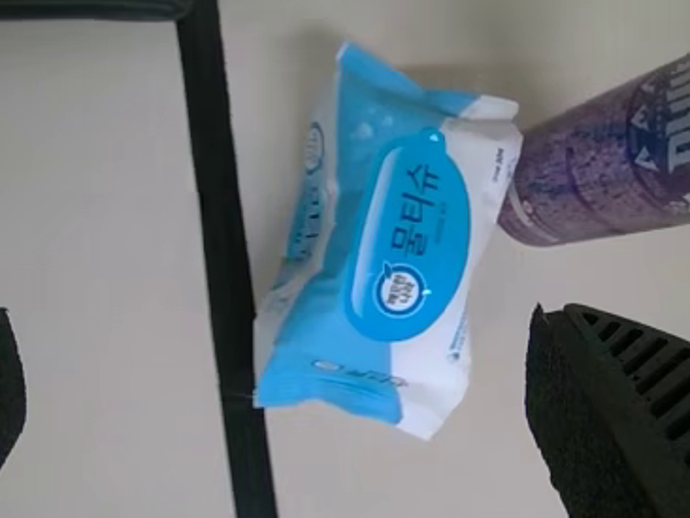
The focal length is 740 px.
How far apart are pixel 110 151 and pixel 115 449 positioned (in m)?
0.120

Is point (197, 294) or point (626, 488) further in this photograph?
point (197, 294)

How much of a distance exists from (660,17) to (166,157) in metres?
0.274

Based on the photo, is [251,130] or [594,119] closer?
[594,119]

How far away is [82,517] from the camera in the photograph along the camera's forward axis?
284 mm

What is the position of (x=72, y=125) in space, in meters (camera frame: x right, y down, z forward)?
(-0.110, -0.054, 0.298)

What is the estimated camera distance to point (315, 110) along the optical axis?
1.017 feet

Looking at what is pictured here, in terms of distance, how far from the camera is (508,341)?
35.3 centimetres

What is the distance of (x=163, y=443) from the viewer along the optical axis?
297mm

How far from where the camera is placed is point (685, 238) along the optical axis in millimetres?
394

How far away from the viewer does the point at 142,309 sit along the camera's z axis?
299mm

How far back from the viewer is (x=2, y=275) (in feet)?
0.930

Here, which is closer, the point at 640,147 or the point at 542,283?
the point at 640,147

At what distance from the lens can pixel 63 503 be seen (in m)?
0.282

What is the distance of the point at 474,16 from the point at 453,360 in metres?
0.176

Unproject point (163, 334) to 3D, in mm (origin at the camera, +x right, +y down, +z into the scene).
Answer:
(-75, 31, 301)

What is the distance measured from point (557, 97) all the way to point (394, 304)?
6.44 inches

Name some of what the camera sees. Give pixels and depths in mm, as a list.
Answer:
- purple drink can (645, 142): 256 mm
